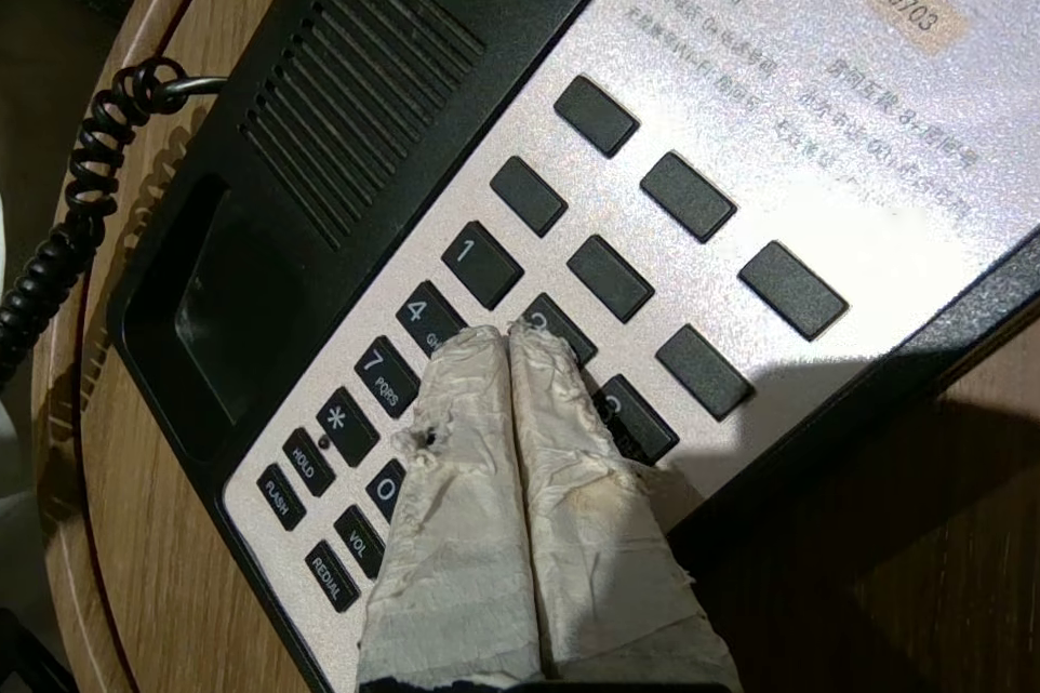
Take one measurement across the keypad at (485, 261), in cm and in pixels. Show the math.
Real span: about 1.0 cm
Edges: (462, 283), (501, 246)
Span in pixels = sqrt((501 - 462)^2 + (283 - 246)^2) = 54 px
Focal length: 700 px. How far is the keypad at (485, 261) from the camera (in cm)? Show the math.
Distance = focal length * real span / span in pixels = 700 * 1.0 / 54 = 13.0 cm
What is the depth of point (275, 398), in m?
0.17
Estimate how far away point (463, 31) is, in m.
0.13
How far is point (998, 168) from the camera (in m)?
0.09
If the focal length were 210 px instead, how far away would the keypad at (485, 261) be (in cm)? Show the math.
Distance = focal length * real span / span in pixels = 210 * 1.0 / 54 = 3.9 cm
